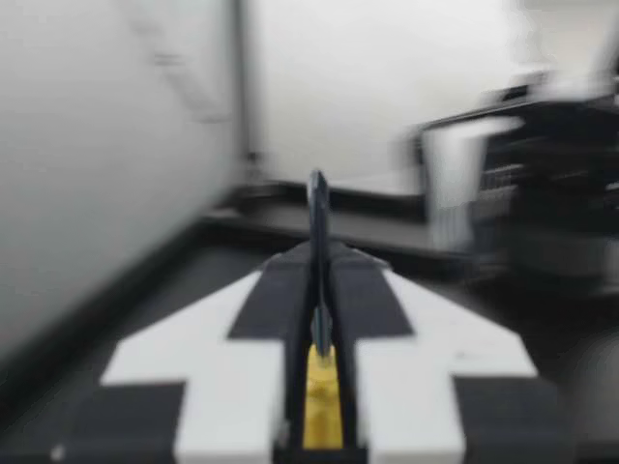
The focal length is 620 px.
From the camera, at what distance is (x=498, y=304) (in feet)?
2.041

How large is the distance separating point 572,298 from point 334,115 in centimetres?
44.9

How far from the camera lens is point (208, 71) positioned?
2.581 ft

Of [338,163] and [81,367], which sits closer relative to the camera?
[81,367]

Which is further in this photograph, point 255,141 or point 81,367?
point 255,141

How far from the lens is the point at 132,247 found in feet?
2.227

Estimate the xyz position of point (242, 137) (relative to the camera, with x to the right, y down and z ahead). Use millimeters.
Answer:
(-123, -130, 881)

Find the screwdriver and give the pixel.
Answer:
(321, 407)

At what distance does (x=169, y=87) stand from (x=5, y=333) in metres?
0.326

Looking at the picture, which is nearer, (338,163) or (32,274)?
(32,274)

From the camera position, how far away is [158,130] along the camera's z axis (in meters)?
0.694

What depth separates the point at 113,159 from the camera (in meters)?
0.624

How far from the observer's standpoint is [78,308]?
23.40 inches

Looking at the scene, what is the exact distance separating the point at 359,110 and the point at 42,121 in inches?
19.14

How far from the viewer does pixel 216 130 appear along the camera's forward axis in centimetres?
82.5

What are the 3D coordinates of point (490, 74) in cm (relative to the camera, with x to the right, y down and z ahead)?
(23.1, -22.0, 88.0)

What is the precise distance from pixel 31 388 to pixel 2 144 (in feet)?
0.640

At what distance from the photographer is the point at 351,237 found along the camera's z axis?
0.742m
